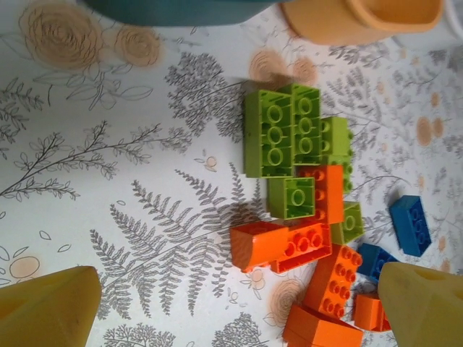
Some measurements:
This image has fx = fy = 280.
- How wide is the orange brick located at (328, 290) from the gripper's point of view, in cm?
- 3.7 cm
- Teleop here, how wide is the green brick located at (291, 195) so I can set the jaws, in cm?
- 3.8 cm
- Longest visible extent of the orange brick located at (328, 290), in cm?
- 6.1 cm
- Roughly how far is the orange brick located at (328, 290) from the green brick located at (291, 195) in the actual scene, in cm?
- 9.6 cm
- What depth would a depth sensor at the camera report for the green brick located at (291, 195), in cm?
- 21.9 cm
